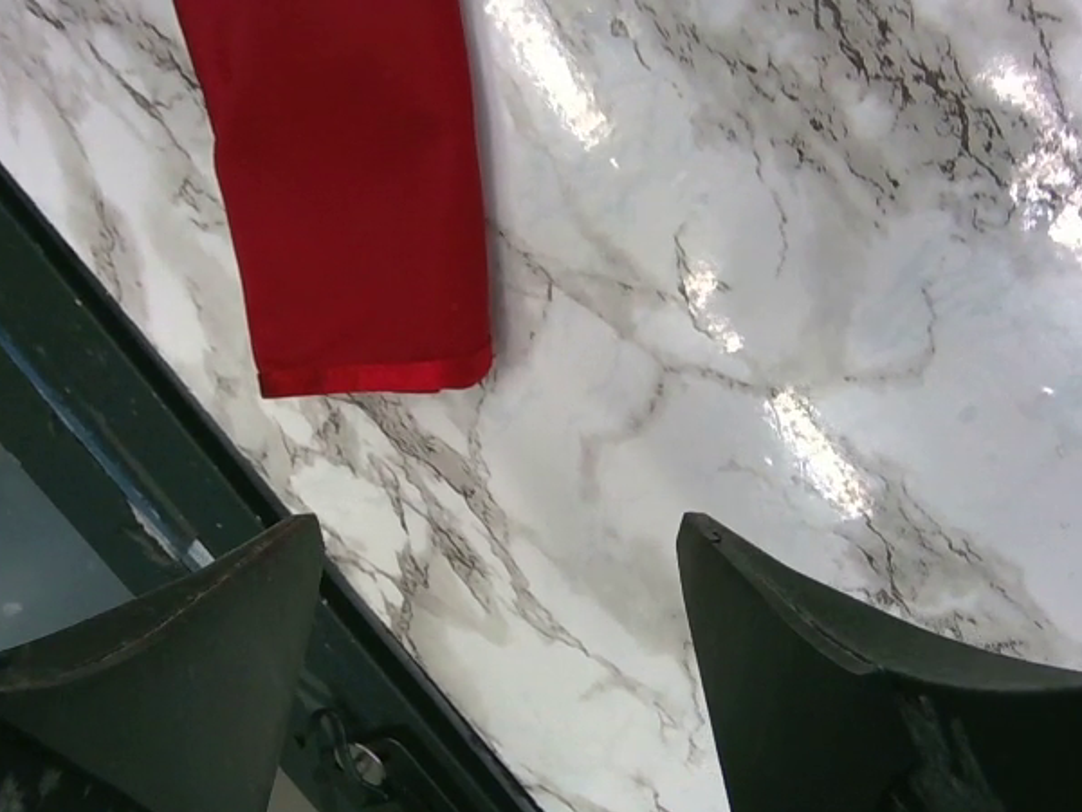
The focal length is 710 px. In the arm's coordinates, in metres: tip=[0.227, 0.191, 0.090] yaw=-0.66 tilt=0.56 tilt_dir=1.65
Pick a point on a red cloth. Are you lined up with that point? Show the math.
Red cloth: at (338, 100)
Where the gripper would land: (605, 393)
Offset right in the image ≈ -0.070 m
Offset up in the image ≈ 0.081 m
Image right, in the arm's axes = (cos(yaw), sin(yaw)) = (cos(-0.66), sin(-0.66)) = (0.790, -0.613)
Image up, in the arm's axes = (-sin(yaw), cos(yaw)) = (0.613, 0.790)
Move = offset right * image right + offset up * image up = -0.070 * (0.790, -0.613) + 0.081 * (0.613, 0.790) = (-0.006, 0.107) m
Target = tip + move = (0.227, 0.191) + (-0.006, 0.107) = (0.221, 0.298) m
Distance to move = sqrt((-0.006)^2 + 0.107^2) = 0.107 m
Lined up (within 0.02 m)? 0.107 >= 0.02, so no
